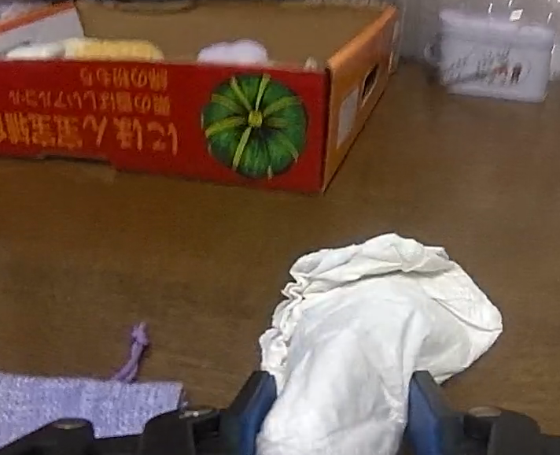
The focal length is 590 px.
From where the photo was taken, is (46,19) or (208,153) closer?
(208,153)

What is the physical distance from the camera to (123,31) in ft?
1.784

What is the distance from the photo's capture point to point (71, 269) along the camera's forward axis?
0.254m

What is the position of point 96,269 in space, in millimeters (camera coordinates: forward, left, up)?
(256, 83, -18)

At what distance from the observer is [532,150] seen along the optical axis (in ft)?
1.228

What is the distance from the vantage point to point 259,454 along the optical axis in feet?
0.358

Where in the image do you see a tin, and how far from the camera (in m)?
(490, 62), 0.473 m

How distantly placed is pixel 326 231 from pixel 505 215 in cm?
9.7

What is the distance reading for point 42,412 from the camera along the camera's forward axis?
0.171 m

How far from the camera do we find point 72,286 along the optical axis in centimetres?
24.4

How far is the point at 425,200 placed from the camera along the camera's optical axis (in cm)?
30.8

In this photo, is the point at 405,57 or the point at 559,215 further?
the point at 405,57

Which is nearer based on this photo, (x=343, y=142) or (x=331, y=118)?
(x=331, y=118)

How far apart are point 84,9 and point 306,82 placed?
0.372 meters

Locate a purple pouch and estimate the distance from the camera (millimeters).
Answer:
(42, 405), 173 millimeters

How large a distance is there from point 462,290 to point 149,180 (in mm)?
215

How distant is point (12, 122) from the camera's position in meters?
0.352

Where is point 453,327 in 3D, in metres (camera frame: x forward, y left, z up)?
(0.154, -0.047, -0.028)

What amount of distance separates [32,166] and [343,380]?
0.980ft

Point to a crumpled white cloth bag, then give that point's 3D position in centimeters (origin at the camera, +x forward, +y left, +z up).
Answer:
(368, 357), at (13.3, -2.0, -3.0)
